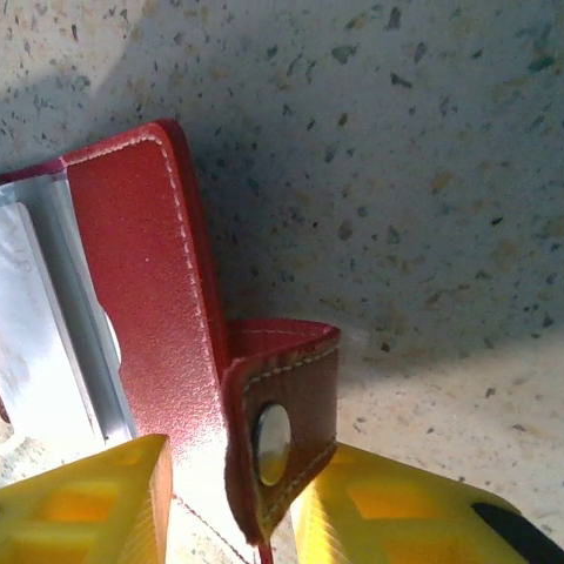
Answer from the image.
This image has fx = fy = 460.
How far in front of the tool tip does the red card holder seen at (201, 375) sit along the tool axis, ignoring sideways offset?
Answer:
1.2 cm.
